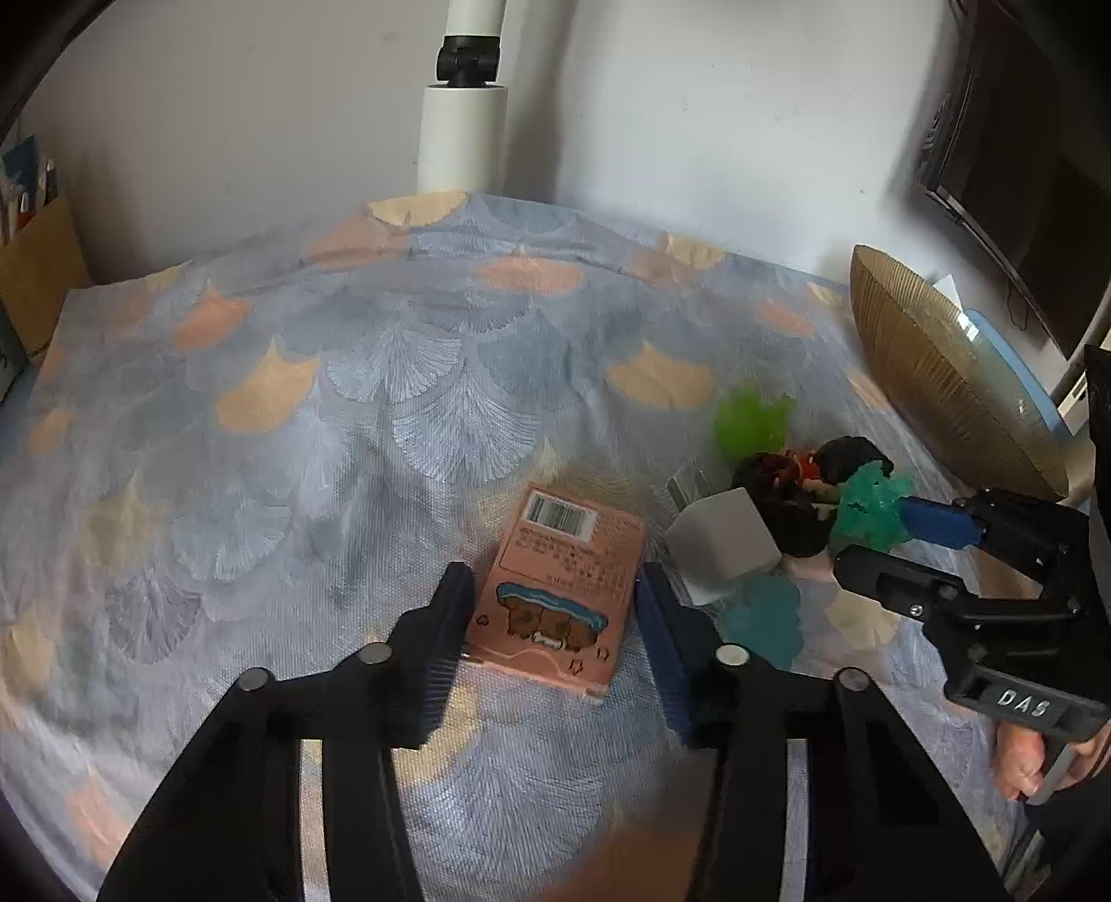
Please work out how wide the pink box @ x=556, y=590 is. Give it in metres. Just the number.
0.040
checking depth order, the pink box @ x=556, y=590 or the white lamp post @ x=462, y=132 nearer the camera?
pink box
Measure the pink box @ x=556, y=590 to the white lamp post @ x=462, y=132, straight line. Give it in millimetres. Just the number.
214
